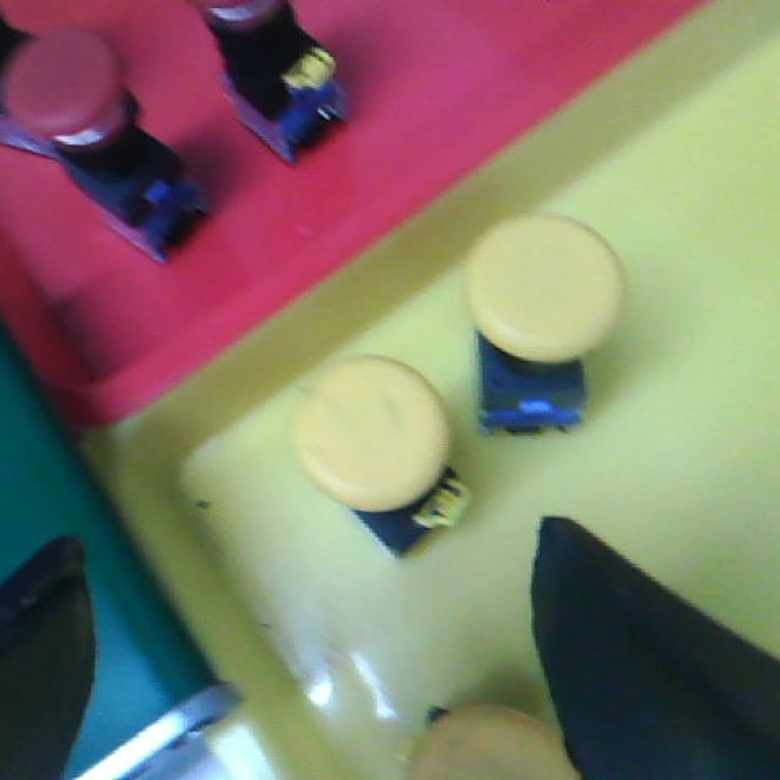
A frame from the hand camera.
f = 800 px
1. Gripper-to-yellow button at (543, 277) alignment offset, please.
I'd say 2.2 in right and 0.9 in up.
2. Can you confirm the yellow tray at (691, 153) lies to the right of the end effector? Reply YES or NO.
YES
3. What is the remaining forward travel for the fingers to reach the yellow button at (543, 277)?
3.7 in along the approach axis.
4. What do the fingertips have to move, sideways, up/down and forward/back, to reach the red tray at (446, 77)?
You'd move 2.0 in right, 2.7 in up and 9.1 in forward.
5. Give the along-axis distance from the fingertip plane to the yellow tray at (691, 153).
Estimated 7.6 in.
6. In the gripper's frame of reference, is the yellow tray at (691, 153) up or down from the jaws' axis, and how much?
1.7 in up in the tool frame.
